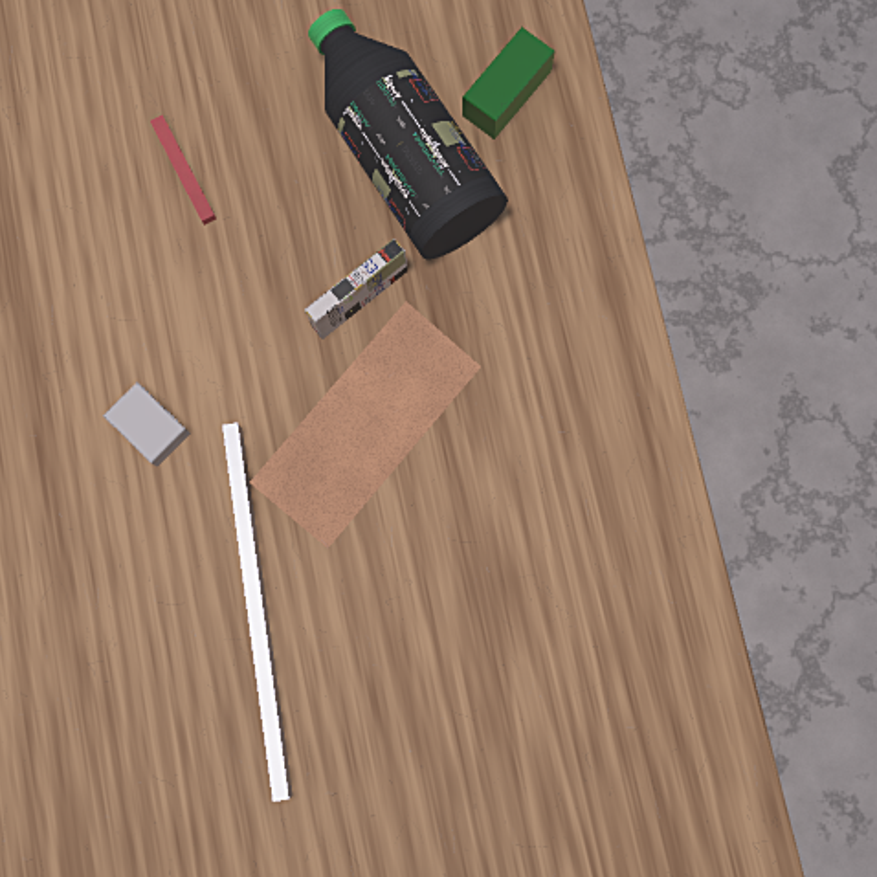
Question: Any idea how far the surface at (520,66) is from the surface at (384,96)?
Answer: 10.5 cm

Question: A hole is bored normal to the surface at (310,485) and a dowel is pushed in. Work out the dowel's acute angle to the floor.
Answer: 78 degrees

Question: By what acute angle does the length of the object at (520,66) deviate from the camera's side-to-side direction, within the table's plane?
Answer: 51 degrees

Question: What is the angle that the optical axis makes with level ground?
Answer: 80 degrees

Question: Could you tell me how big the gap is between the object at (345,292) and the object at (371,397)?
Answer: 1.9 cm

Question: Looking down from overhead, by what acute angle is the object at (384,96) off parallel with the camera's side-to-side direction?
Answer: 57 degrees

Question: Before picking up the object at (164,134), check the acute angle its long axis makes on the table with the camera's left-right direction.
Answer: 62 degrees

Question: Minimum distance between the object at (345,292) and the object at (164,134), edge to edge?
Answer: 10.3 cm

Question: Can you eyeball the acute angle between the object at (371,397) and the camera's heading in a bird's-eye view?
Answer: 44 degrees

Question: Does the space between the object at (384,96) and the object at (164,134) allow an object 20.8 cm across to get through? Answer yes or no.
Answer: no

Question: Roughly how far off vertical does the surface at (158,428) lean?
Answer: 90 degrees

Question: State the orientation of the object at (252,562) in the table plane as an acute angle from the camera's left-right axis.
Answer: 81 degrees

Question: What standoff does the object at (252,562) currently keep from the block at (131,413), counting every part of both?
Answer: 2.5 cm

